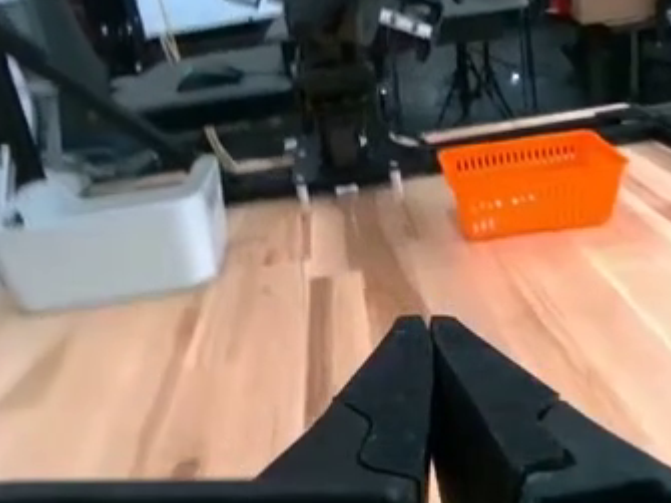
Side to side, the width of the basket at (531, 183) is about 140 mm.
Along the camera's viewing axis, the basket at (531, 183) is 549 mm out.
